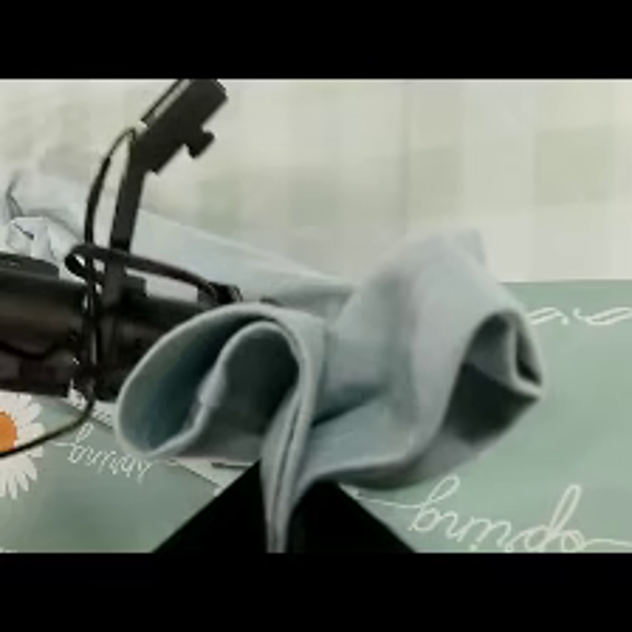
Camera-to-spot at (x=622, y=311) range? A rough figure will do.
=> around 334 mm
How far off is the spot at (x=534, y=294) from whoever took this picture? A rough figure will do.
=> around 356 mm
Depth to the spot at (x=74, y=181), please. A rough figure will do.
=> around 540 mm
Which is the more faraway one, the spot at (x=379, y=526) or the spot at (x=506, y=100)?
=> the spot at (x=506, y=100)
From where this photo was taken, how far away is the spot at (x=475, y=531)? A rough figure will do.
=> around 378 mm
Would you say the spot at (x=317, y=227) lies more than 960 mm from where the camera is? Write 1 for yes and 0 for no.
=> 0
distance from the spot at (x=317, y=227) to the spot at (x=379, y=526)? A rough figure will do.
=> around 309 mm
